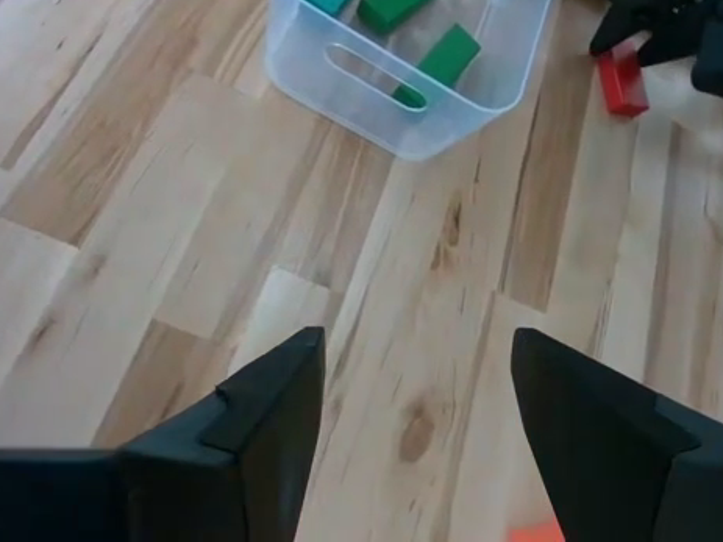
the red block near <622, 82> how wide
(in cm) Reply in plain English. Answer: The red block near <622, 82> is approximately 3 centimeters in width.
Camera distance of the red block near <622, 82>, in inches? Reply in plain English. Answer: Seen from the camera, the red block near <622, 82> lies at a depth of 16 inches.
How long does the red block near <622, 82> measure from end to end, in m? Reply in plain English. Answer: At full length, the red block near <622, 82> measures close to 0.06 meters.
